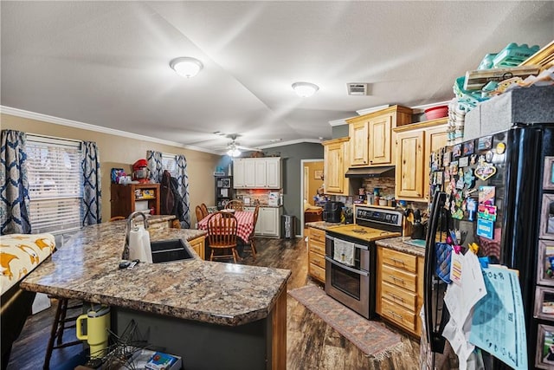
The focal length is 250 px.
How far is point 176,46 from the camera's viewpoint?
1.73m

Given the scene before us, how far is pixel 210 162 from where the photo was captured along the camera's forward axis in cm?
684

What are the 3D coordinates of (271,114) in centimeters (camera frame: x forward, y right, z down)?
(368, -8, -103)

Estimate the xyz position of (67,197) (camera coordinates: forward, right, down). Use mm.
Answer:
(3467, -2900, 167)

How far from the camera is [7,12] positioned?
4.34 ft

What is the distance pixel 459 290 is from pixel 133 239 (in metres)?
1.94

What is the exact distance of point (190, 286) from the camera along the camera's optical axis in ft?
3.75

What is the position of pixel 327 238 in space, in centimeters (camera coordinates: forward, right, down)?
(312, 63, 67)

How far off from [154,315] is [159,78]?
6.38 feet

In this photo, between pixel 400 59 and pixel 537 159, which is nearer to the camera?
pixel 537 159

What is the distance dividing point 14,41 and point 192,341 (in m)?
2.09

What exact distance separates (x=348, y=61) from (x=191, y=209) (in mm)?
5057

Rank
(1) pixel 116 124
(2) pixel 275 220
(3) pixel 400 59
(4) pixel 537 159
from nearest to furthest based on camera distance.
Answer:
(4) pixel 537 159
(3) pixel 400 59
(1) pixel 116 124
(2) pixel 275 220

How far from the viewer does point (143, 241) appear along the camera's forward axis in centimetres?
183

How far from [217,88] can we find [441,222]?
2265mm

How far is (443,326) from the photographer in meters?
1.17

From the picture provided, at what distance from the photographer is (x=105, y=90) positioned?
2.43 metres

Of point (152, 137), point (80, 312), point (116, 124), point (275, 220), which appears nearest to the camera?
point (80, 312)

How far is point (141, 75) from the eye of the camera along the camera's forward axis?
7.09 ft

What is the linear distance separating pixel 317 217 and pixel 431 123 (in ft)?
17.1

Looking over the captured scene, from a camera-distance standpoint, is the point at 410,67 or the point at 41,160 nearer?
the point at 410,67

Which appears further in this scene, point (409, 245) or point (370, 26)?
point (409, 245)

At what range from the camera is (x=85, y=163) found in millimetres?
3578
